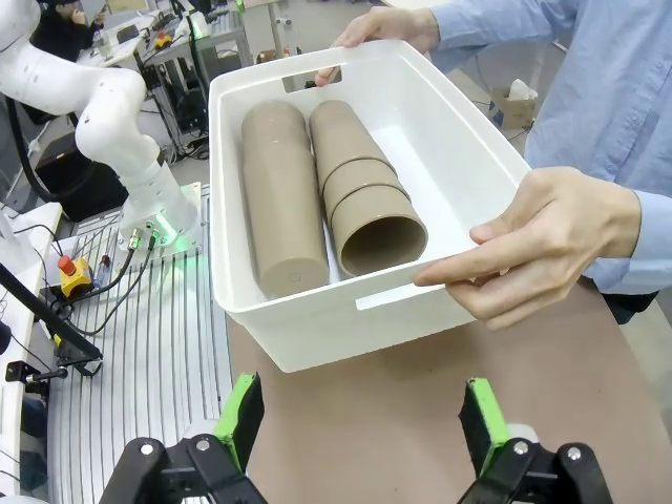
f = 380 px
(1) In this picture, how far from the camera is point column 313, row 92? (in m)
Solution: 0.466 m
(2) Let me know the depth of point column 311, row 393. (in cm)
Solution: 48.7 cm
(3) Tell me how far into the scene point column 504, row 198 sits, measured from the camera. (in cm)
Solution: 30.3 cm
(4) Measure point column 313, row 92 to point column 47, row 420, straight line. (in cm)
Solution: 84.8 cm
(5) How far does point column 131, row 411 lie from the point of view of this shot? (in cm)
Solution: 62.1 cm
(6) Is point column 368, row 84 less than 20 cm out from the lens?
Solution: nope
